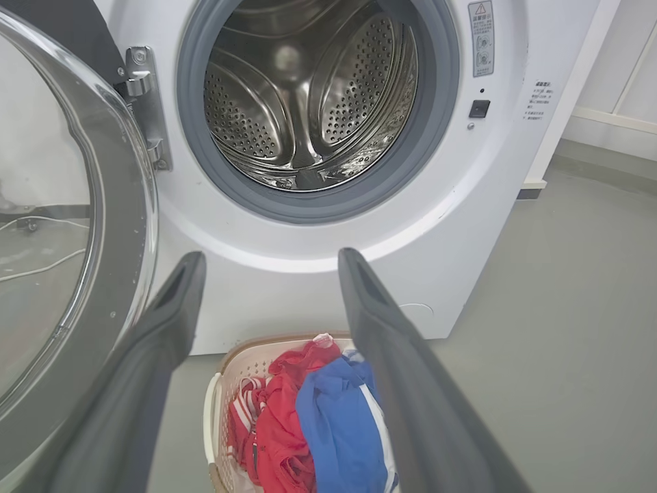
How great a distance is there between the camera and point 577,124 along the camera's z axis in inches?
65.79

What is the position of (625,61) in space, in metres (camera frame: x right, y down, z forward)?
(1.263, -0.787, 1.477)

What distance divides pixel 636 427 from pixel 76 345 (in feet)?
2.964

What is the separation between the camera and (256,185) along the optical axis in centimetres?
48.2

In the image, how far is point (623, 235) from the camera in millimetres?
1190

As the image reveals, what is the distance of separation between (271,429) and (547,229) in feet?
3.686

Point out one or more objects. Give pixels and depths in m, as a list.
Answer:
- white washing machine [501, 205]: 0.534 m
- white laundry basket [215, 411]: 0.440 m

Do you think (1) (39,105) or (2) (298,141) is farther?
(2) (298,141)

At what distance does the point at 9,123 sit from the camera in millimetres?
195

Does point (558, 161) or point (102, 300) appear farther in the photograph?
point (558, 161)

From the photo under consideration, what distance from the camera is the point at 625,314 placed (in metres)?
0.886

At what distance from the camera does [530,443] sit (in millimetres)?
610

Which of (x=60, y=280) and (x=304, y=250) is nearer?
(x=60, y=280)

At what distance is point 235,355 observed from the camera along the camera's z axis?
506 millimetres

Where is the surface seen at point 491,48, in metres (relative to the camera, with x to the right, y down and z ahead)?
(0.192, -0.235, 0.409)

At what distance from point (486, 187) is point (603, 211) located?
3.682ft

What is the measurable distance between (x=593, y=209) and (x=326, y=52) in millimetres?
1181

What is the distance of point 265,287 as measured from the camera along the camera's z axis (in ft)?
1.797
